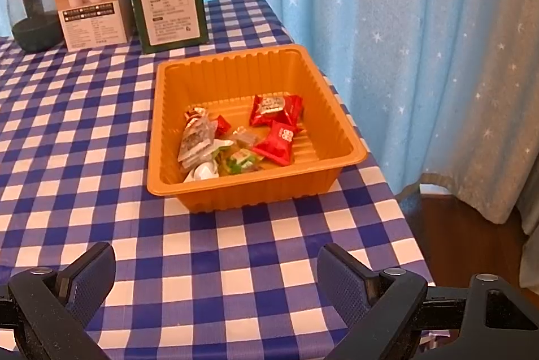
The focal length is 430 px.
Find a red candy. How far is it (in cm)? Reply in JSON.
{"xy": [275, 146], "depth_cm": 48.9}
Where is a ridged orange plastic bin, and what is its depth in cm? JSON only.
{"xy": [222, 82], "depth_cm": 60.0}
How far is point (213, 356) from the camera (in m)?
0.311
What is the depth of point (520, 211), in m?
1.188
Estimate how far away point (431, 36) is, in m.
0.964
